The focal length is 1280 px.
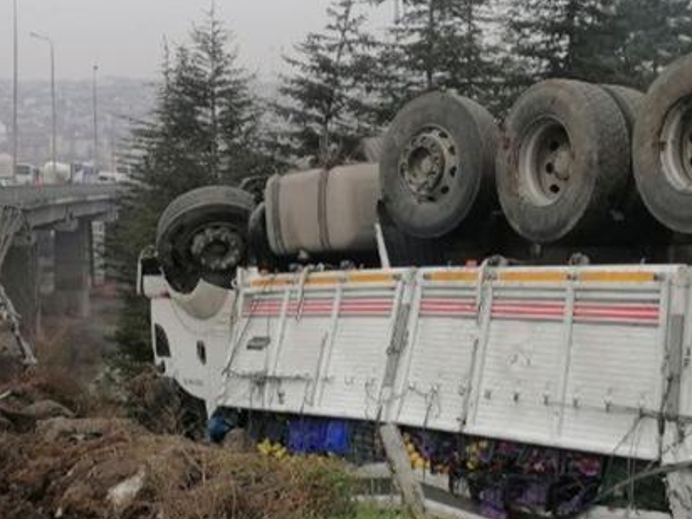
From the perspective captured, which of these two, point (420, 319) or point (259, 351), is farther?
point (259, 351)

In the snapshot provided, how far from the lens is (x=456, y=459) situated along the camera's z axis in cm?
830

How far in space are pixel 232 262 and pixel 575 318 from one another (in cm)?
571

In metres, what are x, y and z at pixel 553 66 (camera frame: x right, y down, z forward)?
(4.03, -3.74, 24.62)

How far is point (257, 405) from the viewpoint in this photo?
10487mm

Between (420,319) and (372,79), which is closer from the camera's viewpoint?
(420,319)

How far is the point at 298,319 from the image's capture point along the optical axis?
33.7 feet

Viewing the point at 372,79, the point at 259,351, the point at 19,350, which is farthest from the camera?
the point at 372,79

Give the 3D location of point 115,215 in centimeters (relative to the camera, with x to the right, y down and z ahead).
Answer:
(-851, -161, 4802)

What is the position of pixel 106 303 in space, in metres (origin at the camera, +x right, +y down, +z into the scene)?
(-7.59, 1.40, 41.25)

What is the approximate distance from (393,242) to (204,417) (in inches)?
125

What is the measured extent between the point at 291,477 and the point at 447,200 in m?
2.52

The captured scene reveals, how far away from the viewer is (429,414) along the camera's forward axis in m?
8.47

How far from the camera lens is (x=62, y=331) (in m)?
23.2

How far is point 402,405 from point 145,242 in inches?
990

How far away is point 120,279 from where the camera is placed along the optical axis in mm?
38551

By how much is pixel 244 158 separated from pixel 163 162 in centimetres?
344

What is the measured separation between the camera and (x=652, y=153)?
24.1 feet

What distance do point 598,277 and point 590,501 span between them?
4.24ft

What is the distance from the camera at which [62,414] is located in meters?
10.8

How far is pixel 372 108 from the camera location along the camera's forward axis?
28.2m

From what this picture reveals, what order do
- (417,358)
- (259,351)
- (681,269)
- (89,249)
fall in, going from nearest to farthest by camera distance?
(681,269)
(417,358)
(259,351)
(89,249)

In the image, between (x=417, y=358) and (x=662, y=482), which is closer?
(x=662, y=482)
